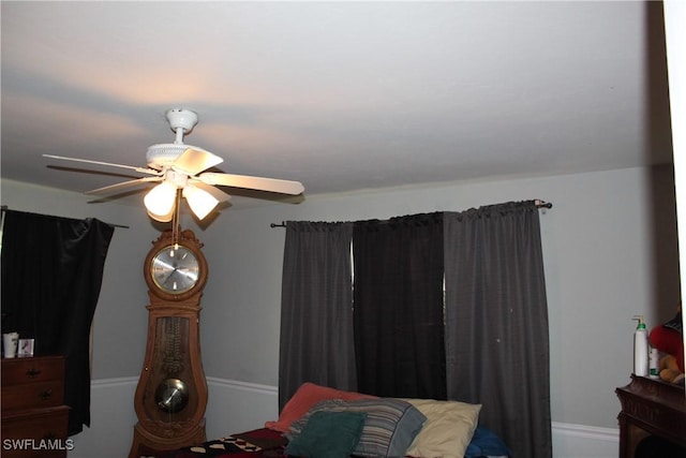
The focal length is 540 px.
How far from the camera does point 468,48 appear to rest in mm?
1892

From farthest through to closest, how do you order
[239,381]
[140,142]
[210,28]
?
[239,381] > [140,142] > [210,28]

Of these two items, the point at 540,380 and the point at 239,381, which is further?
the point at 239,381

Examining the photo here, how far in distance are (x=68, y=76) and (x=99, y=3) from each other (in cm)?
65

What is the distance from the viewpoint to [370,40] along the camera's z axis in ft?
5.99

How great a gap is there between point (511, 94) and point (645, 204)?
1650 mm

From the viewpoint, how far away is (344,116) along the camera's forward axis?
2584 mm

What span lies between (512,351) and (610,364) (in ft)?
1.93

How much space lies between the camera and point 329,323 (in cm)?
433

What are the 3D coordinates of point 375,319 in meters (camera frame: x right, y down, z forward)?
(0.25, 0.69, 4.14)

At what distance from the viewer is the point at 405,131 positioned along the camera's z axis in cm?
281

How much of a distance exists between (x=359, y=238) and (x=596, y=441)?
2.14 m

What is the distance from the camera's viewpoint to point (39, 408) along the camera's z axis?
3809mm

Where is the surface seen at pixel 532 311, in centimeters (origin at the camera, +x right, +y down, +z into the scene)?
(124, 54, 353)

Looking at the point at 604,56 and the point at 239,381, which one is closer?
the point at 604,56

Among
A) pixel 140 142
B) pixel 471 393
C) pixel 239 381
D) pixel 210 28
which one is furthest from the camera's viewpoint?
pixel 239 381

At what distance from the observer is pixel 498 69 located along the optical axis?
2057 millimetres

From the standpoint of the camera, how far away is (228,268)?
5.11 metres

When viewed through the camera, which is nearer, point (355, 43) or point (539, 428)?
point (355, 43)

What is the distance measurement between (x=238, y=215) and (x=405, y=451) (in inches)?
110

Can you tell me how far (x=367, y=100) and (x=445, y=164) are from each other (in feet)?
4.07

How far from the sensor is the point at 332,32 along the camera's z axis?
178 cm

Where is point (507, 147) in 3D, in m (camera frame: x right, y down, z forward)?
(0.94, -0.47, 3.08)
